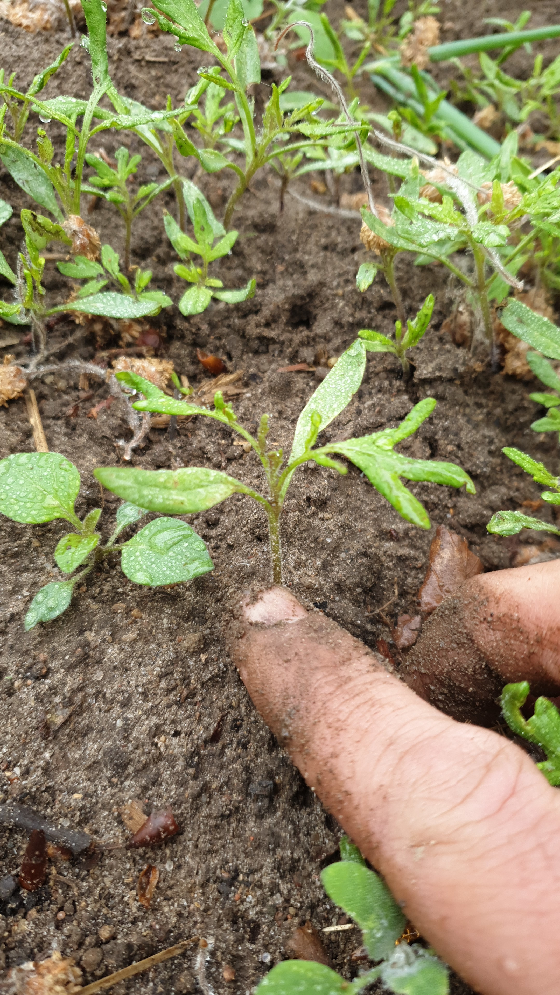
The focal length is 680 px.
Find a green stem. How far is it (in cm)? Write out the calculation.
Pixel: (394, 286)
Edge pixels: (387, 253), (404, 325)
Span in the image = √((404 - 387)² + (325 - 253)²) = 74 px
Real span ≈ 1.6 cm
Distance = focal length × real span / span in the image = 680 × 1.6 / 74 = 14.7 cm
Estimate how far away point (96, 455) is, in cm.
13.8
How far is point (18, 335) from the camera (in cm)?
14.9
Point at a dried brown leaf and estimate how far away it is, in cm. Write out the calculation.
Pixel: (446, 568)
Edge pixels: (426, 614), (460, 536)
Span in the image = √((460 - 426)² + (614 - 536)²) = 85 px
Real span ≈ 1.6 cm
Distance = focal length × real span / span in the image = 680 × 1.6 / 85 = 12.8 cm
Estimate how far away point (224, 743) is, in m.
0.113
